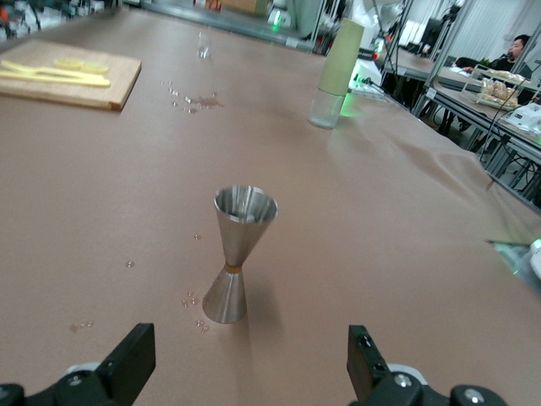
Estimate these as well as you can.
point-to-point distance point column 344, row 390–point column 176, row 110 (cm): 59.2
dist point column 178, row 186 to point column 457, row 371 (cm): 38.2
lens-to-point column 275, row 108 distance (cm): 83.5
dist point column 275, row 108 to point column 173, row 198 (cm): 49.5
